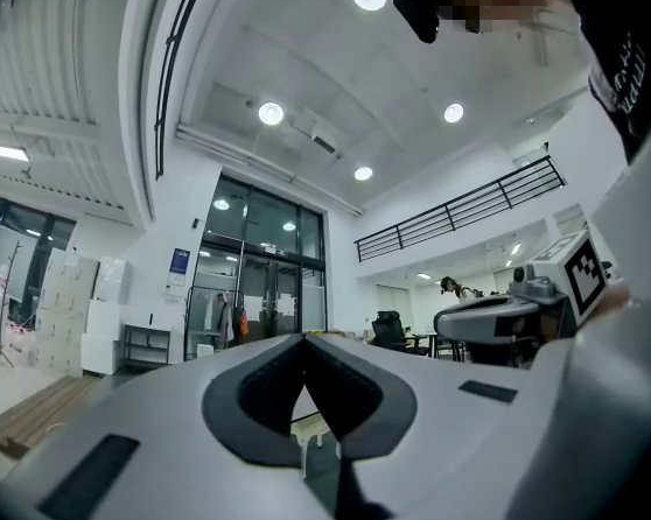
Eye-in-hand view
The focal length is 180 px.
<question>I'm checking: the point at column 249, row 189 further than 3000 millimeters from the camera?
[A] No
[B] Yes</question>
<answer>[B]</answer>
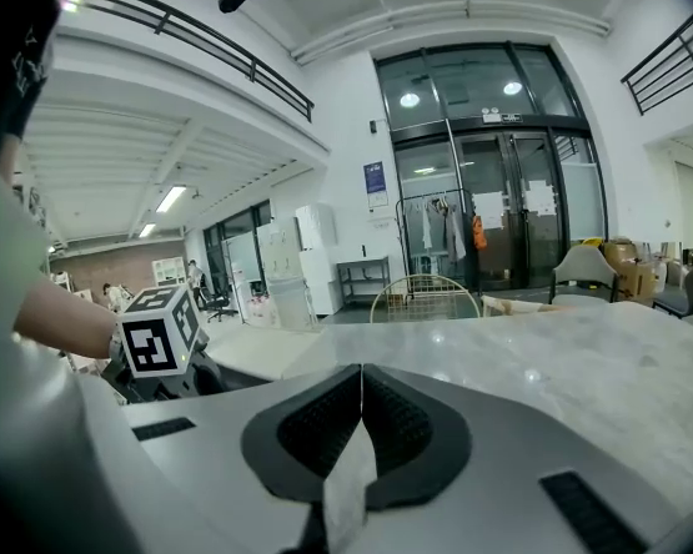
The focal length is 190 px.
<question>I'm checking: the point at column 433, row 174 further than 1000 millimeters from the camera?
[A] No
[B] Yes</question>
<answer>[B]</answer>
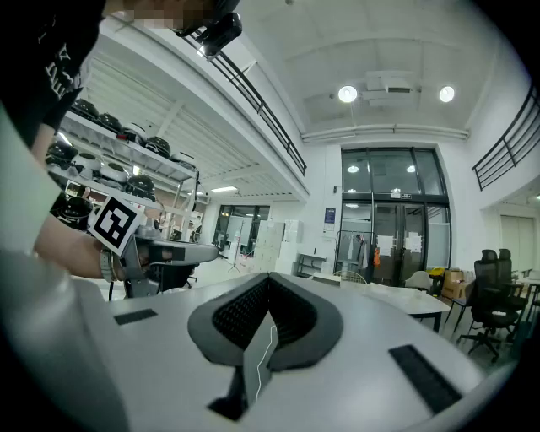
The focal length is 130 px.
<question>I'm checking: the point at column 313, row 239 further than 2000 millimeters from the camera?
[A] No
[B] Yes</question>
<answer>[B]</answer>
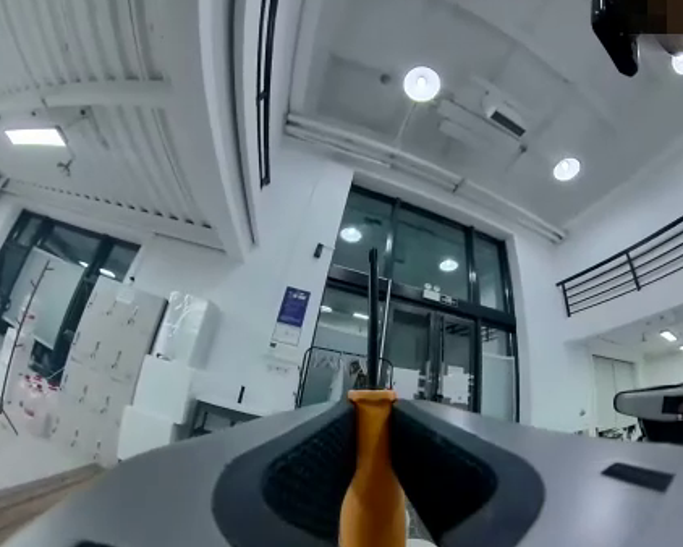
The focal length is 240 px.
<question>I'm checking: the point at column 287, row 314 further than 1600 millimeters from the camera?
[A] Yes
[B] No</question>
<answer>[A]</answer>
